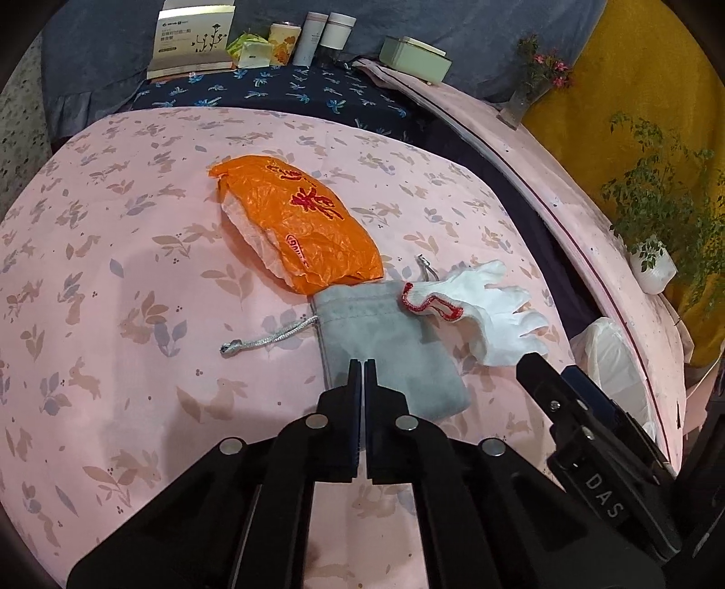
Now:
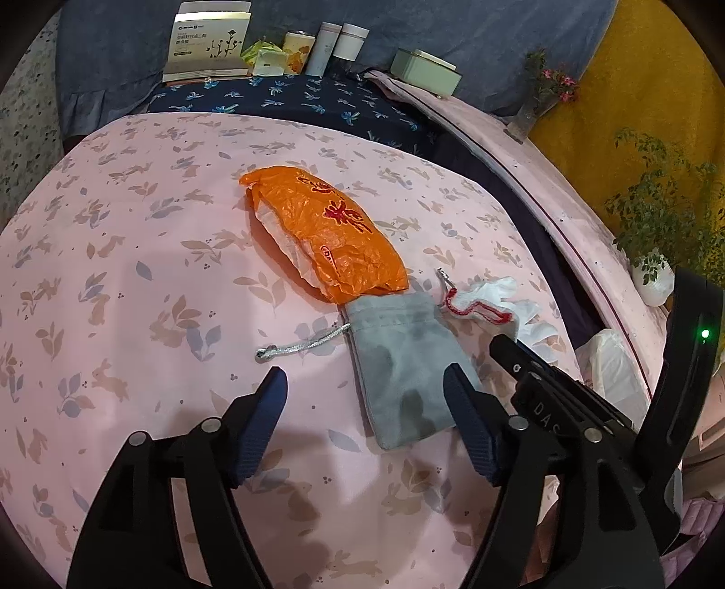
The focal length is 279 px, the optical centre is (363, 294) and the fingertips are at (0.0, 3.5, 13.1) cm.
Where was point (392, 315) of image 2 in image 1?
[362, 305]
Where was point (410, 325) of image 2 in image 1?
[383, 315]
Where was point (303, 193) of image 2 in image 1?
[270, 181]
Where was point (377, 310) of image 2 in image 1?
[347, 300]
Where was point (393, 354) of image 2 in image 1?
[364, 347]
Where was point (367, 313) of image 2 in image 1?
[336, 304]
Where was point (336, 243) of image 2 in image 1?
[303, 232]
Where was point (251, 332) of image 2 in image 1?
[217, 327]
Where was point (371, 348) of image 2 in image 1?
[339, 340]
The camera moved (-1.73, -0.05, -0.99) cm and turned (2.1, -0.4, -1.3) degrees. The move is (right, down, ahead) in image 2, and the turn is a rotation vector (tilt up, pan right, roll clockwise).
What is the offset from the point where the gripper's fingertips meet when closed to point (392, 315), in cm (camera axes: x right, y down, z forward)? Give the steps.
Same point in image 1: (362, 305)
Lens distortion: small
With the camera's turn undone = (362, 305) rotated by (-2.1, 0.4, 1.3) degrees = (364, 315)
Shift in x = 364 - 392 = -28 px
Pixels from centre = 364 - 363 = 1 px
Depth = (focal length * move right - pixels from centre * move ahead) / shift = (279 * (-1.73) - 1 * (-0.99)) / (-28) = (-482.67 - (-0.99)) / (-28) = -481.68 / (-28) = 17.2 cm
Right of the camera = (x - centre x) * depth / focal length = (392 - 363) * 17.2 / 279 = 1.8 cm
Down from the camera = (y - centre y) * depth / focal length = (315 - 294) * 17.2 / 279 = 1.3 cm
From the fingertips = (right, down, depth) - fingertips = (1.8, 1.3, 17.2) - (0.0, 3.5, 13.1) = (1.8, -2.2, 4.1) cm
Between the fingers? no
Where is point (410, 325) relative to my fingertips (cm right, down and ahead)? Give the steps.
Same point in image 1: (383, 315)
Lens distortion: small
With the camera's turn undone = (383, 315) rotated by (-2.1, 0.4, 1.3) degrees = (384, 326)
Shift in x = 384 - 410 = -26 px
Pixels from centre = 384 - 363 = 21 px
Depth = (focal length * move right - pixels from centre * move ahead) / shift = (279 * (-1.73) - 21 * (-0.99)) / (-26) = (-482.67 - (-20.79)) / (-26) = -461.88 / (-26) = 17.8 cm
Right of the camera = (x - centre x) * depth / focal length = (410 - 363) * 17.8 / 279 = 3.0 cm
Down from the camera = (y - centre y) * depth / focal length = (325 - 294) * 17.8 / 279 = 2.0 cm
From the fingertips = (right, down, depth) - fingertips = (3.0, 2.0, 17.8) - (0.0, 3.5, 13.1) = (3.0, -1.5, 4.7) cm
Between the fingers? no
